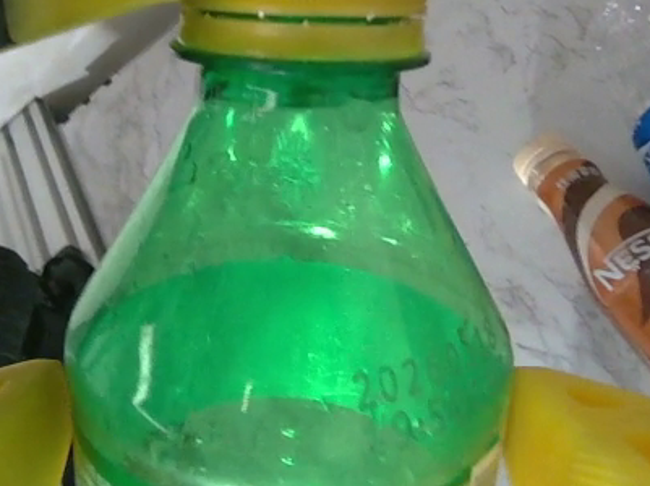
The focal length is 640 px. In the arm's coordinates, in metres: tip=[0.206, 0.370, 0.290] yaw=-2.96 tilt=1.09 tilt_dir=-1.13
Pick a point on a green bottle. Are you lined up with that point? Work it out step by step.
Green bottle: pixel (292, 243)
Where the gripper would land if lowered straight down: (285, 397)
Gap right in the picture ≈ 0.015 m
Gap up in the picture ≈ 0.010 m
Picture right, in the arm's axes = (cos(yaw), sin(yaw)) = (cos(-2.96), sin(-2.96)) = (-0.984, -0.181)
Picture up, in the arm's axes = (-sin(yaw), cos(yaw)) = (0.181, -0.984)
Move = gap right × picture right + gap up × picture up = 0.015 × (-0.984, -0.181) + 0.010 × (0.181, -0.984) = (-0.013, -0.013) m
New position = tip + move = (0.206, 0.370) + (-0.013, -0.013) = (0.193, 0.357) m
Length of the move = √((-0.013)² + (-0.013)²) = 0.018 m
Lined up (within 0.02 m)? 0.018 < 0.02, so yes
